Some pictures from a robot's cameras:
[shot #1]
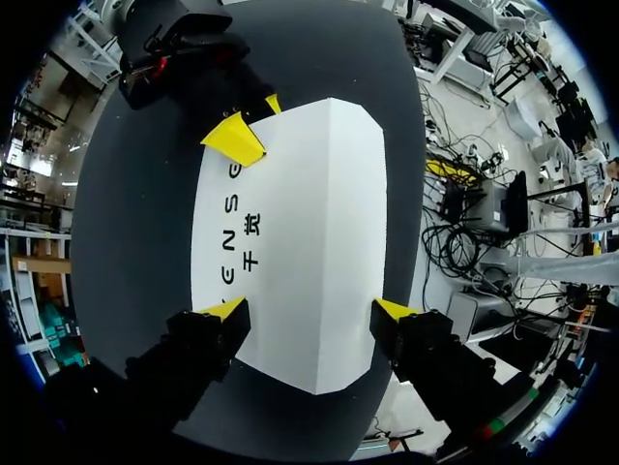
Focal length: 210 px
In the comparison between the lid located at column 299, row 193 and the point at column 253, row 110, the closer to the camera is the lid located at column 299, row 193.
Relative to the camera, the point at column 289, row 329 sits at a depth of 4 inches.
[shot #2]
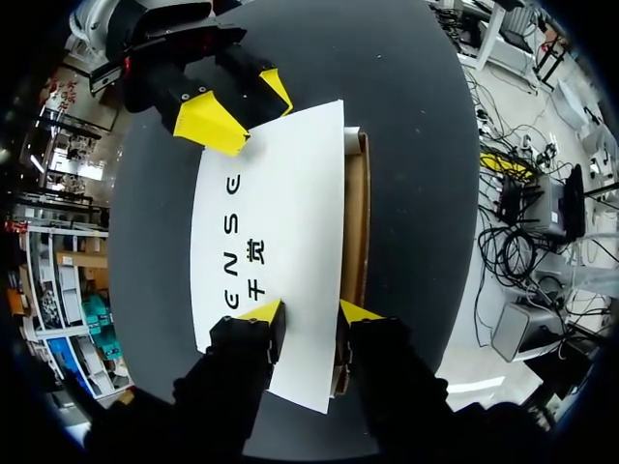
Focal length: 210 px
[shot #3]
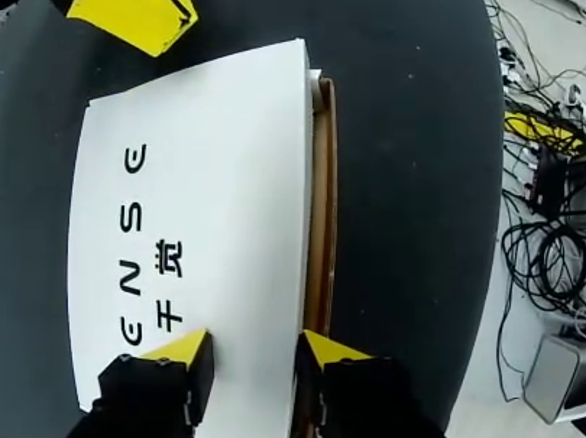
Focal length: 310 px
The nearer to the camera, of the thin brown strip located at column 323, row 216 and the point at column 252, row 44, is the thin brown strip located at column 323, row 216.
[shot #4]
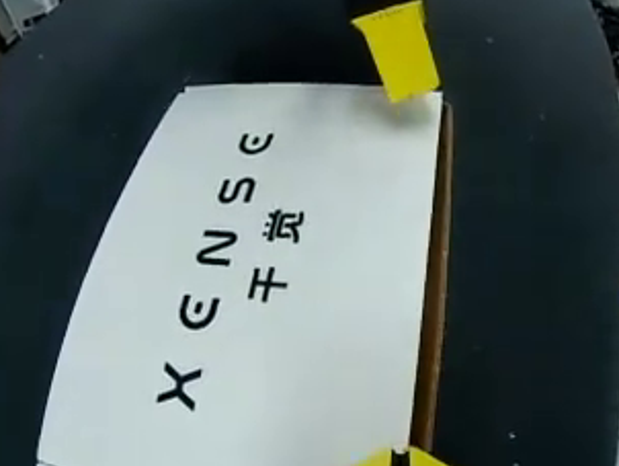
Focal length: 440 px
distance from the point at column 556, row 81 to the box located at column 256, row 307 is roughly 10 inches
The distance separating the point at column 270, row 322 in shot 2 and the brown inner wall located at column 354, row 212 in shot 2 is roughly 3 inches.
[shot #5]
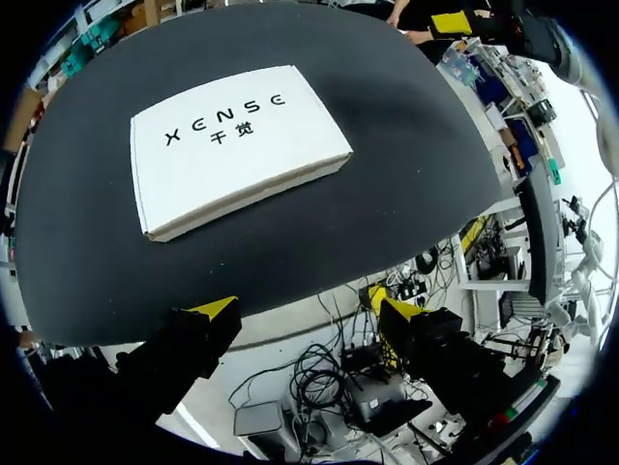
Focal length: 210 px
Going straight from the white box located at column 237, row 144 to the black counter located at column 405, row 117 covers 10 inches.
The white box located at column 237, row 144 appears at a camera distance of 6 inches.
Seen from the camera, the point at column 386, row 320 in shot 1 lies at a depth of 3 inches.
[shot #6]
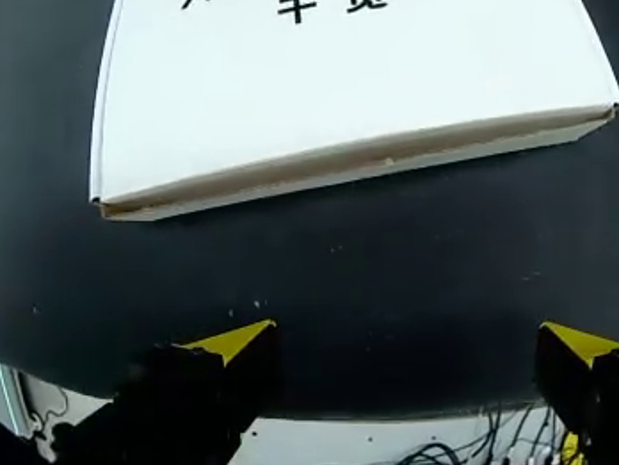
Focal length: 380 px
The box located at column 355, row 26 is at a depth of 4 inches.
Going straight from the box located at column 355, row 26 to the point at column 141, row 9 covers 4 inches.
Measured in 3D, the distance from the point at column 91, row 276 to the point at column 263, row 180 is 5 inches.
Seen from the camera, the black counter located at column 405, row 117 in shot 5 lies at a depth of 11 inches.
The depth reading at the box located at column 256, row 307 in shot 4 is 5 inches.
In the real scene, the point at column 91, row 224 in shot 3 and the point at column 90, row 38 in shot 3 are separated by 8 inches, point to point.
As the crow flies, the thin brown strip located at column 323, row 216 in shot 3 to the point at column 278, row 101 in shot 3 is 2 inches.
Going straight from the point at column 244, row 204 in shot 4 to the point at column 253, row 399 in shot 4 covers 3 inches.
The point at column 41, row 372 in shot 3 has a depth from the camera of 7 inches.
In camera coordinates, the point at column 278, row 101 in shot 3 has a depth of 4 inches.
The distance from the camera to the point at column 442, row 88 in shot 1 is 41 inches.
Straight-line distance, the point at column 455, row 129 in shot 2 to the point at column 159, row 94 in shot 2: 9 inches.
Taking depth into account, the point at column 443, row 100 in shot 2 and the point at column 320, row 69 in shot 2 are 5 inches apart.
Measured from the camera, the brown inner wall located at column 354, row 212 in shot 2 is 5 inches away.
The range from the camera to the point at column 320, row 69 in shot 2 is 7 inches.
